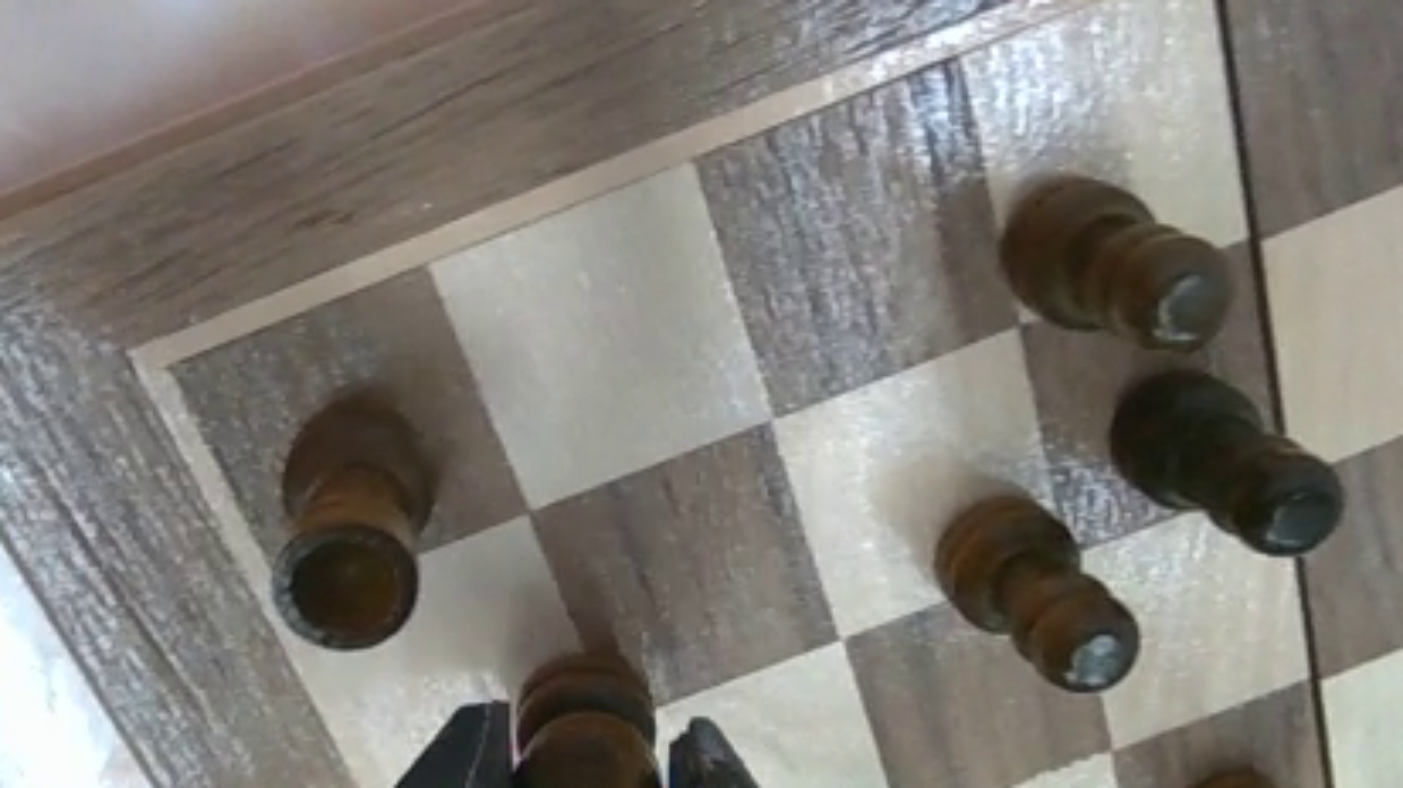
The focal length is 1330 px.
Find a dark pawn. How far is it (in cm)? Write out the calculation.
Location: (1190, 443)
Opposite edges: (1119, 406), (1340, 517)
Apparent size = sqrt((1340 - 1119)**2 + (517 - 406)**2) = 247 px
Actual size ~ 2.8 cm
Distance from the camera = focal length * actual size / apparent size = 1330 * 2.8 / 247 = 15.1 cm
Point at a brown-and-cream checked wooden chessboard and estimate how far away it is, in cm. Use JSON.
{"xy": [647, 225], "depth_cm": 14.1}
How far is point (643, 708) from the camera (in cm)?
15.8
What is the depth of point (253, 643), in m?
0.157
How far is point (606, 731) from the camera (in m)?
0.146
